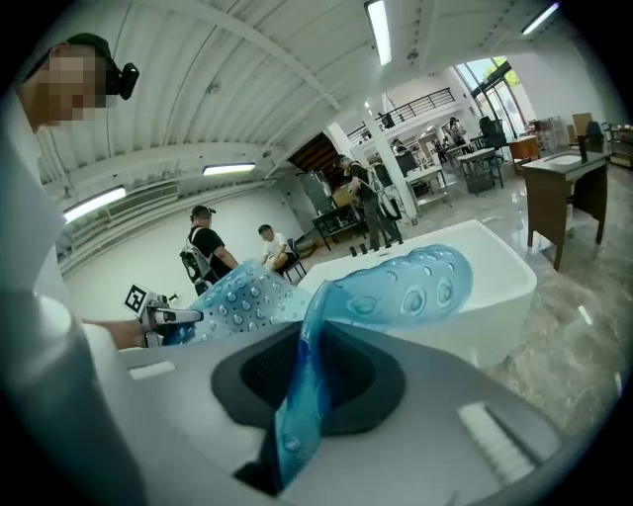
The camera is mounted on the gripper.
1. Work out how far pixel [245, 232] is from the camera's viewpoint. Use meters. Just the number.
3.86
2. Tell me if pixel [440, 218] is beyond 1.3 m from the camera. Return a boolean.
true
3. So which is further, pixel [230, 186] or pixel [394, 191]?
pixel [230, 186]
